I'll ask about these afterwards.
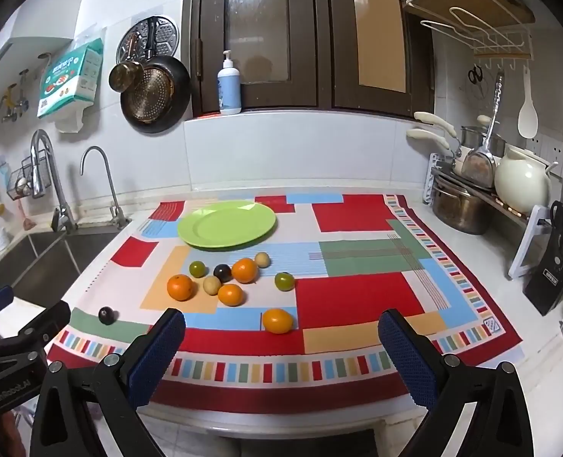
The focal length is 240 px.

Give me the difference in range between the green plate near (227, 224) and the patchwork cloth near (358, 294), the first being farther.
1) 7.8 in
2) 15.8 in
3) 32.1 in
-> 1)
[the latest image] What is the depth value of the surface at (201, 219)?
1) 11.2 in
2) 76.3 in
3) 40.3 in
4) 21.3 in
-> 4)
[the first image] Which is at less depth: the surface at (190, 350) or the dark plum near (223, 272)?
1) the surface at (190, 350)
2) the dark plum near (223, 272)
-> 1)
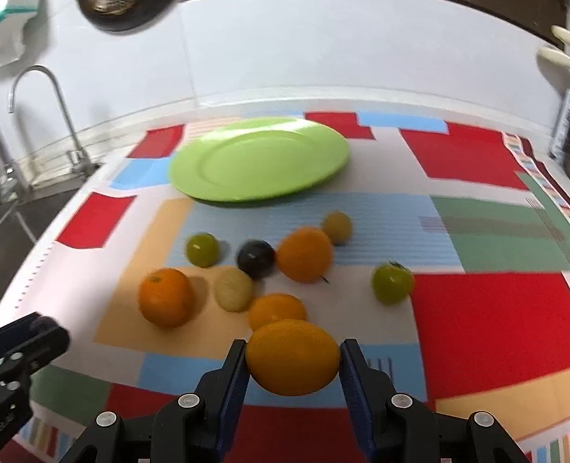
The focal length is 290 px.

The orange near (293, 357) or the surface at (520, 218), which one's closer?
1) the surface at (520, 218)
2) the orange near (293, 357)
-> 2)
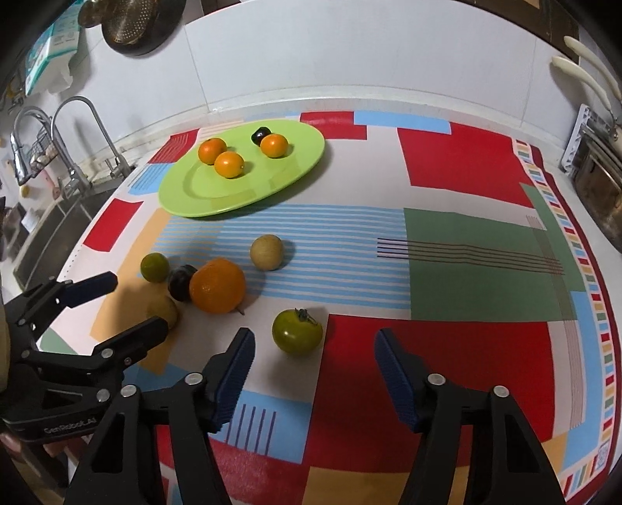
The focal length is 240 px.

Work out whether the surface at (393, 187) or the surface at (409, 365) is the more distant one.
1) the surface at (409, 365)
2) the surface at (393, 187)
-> 2)
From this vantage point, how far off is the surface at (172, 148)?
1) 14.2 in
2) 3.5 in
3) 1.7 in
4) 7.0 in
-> 1)
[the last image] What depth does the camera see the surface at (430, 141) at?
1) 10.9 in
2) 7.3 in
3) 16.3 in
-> 1)
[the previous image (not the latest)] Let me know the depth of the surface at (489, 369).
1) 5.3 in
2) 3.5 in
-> 1)
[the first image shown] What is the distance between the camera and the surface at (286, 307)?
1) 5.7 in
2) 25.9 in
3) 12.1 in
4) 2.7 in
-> 3)
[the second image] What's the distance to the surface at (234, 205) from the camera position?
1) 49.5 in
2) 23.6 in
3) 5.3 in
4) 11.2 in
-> 4)
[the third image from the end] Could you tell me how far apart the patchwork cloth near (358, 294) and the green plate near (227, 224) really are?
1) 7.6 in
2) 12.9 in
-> 2)
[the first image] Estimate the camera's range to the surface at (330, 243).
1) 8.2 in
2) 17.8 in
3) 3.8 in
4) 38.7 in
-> 2)
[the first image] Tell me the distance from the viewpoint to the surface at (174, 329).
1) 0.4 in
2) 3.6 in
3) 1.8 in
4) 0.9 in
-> 2)
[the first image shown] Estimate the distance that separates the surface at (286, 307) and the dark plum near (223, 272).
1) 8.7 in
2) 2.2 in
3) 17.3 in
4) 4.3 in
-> 4)
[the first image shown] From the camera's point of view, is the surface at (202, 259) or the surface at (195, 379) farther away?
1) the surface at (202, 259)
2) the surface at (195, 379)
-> 1)
